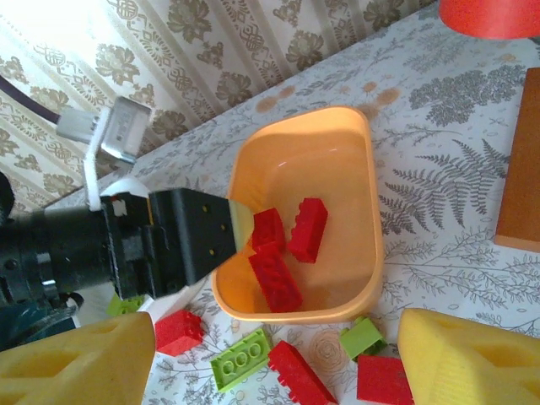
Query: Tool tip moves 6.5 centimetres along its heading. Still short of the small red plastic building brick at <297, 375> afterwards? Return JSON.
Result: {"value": true}
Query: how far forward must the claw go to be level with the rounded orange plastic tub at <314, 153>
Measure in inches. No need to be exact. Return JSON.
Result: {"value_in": 14}
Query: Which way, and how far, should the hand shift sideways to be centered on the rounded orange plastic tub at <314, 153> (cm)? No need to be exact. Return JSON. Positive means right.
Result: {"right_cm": 6}
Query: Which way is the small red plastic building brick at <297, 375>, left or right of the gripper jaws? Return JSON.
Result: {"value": "right"}
